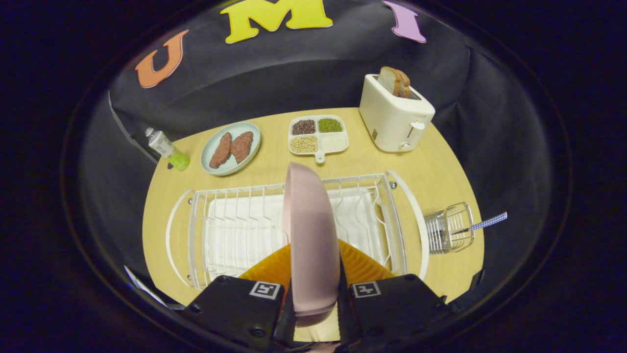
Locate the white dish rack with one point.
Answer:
[392,220]

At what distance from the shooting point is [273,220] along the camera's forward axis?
1.011 ft

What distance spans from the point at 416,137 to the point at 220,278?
44.5 cm

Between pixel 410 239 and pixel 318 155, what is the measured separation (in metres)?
0.32

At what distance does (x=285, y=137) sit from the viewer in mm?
449

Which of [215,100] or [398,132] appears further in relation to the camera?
[215,100]

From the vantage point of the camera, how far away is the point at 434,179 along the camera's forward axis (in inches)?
13.77

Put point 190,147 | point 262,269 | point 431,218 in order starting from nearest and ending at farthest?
point 262,269
point 431,218
point 190,147

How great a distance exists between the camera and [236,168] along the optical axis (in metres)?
0.37

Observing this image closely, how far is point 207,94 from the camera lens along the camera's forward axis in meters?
0.38

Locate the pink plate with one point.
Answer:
(311, 235)

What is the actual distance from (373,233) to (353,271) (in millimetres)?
226

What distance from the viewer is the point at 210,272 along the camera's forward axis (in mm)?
245

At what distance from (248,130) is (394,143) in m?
0.44

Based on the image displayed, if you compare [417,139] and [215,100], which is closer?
[417,139]

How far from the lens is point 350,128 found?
1.488 feet

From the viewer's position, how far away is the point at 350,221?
30.1 centimetres

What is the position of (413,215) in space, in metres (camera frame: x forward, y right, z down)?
(0.303, 0.217, 0.090)

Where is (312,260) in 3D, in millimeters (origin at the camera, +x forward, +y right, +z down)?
(79, -3, 51)
